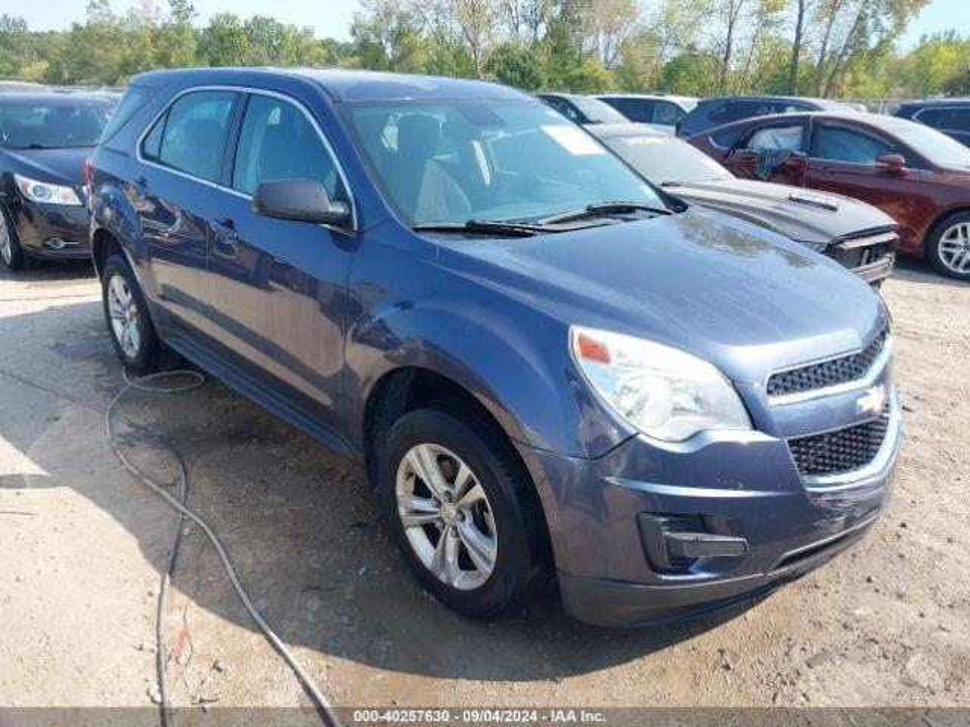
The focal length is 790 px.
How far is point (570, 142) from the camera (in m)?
3.871
